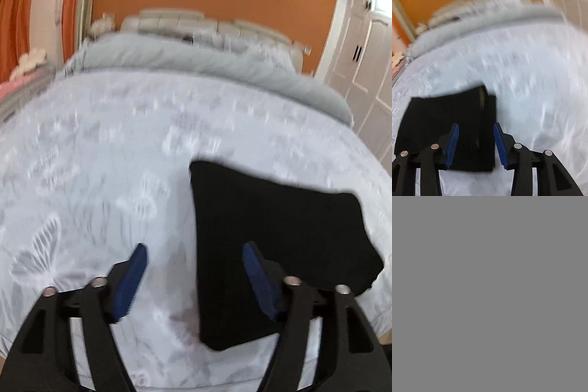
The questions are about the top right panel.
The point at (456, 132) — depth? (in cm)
10.4 cm
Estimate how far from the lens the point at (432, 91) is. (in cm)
38.5 cm
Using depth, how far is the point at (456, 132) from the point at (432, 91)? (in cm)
35.1 cm
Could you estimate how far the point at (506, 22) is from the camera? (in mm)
703 mm
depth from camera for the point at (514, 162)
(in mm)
66 mm
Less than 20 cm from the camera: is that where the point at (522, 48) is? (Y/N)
N
